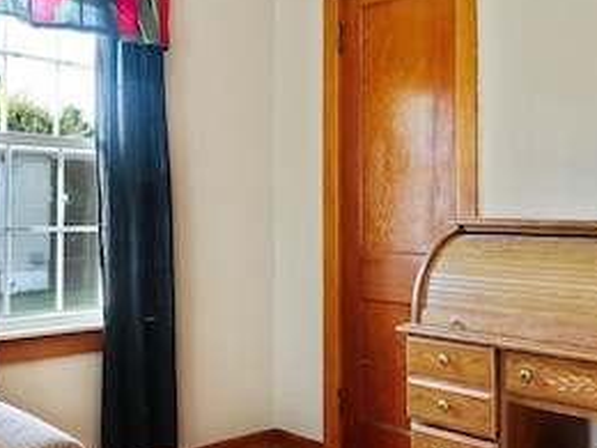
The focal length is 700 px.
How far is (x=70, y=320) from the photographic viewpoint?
2916 millimetres

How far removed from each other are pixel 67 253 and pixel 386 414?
58.7 inches

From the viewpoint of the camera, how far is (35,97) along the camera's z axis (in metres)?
2.84

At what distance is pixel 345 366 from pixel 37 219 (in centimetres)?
142

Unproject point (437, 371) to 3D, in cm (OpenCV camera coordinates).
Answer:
(43, 44, 209)

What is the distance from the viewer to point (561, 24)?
91.8 inches

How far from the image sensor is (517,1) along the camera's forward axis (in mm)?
2458

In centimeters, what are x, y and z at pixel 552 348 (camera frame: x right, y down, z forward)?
(68, 33, 181)

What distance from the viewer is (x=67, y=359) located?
9.35ft

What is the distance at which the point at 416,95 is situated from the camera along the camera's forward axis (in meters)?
2.86

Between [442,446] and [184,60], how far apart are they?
1.97 meters

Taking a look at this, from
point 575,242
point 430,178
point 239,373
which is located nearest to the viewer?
point 575,242

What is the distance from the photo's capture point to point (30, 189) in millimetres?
2830

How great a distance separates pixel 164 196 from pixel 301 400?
1175 mm

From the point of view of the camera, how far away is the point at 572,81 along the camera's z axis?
7.55 ft

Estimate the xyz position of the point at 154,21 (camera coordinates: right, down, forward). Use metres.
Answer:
(-0.58, -0.83, 2.96)

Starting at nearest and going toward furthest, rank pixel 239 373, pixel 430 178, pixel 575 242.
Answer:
1. pixel 575 242
2. pixel 430 178
3. pixel 239 373

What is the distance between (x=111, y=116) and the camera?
9.51ft

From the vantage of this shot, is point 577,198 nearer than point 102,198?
Yes

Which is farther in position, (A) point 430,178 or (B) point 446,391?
(A) point 430,178

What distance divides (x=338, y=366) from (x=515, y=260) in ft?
4.43

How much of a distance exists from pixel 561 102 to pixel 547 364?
0.96m

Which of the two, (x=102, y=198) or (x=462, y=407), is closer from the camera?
(x=462, y=407)
